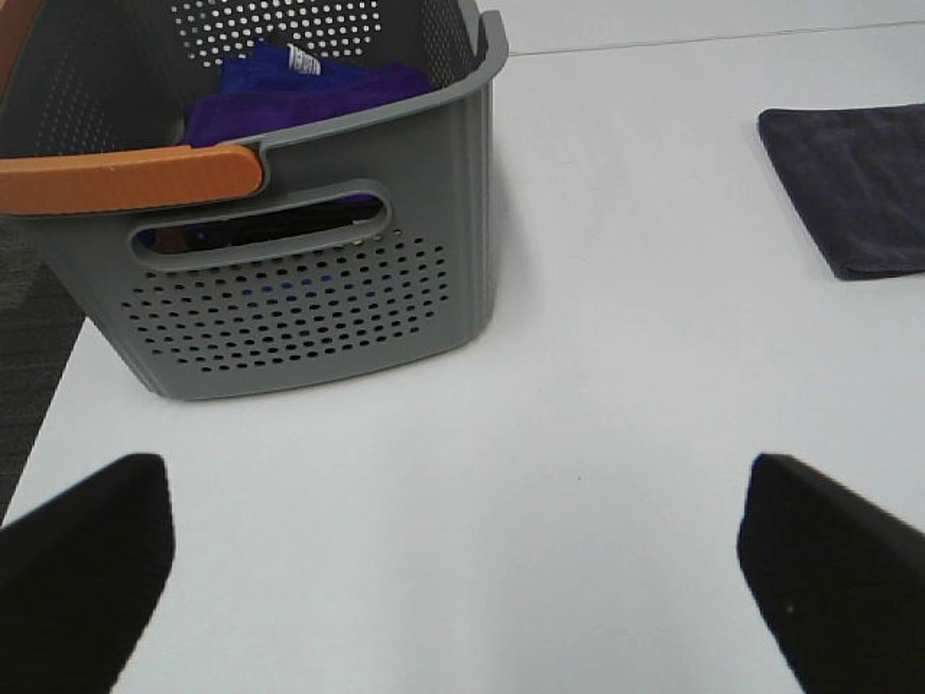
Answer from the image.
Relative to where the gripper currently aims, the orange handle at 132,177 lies 129 mm left and 22 mm up.
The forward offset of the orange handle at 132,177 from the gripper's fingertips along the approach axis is 191 mm.
